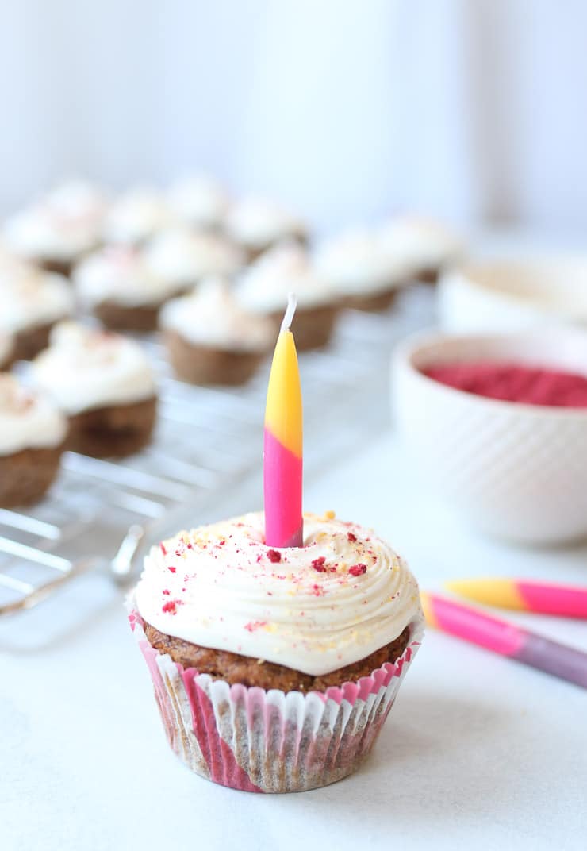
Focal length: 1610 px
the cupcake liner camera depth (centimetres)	40.9
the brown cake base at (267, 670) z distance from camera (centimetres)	40.3
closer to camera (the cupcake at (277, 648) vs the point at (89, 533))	cupcake at (277, 648)
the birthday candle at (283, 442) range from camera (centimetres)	41.5
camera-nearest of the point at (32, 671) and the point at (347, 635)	point at (347, 635)
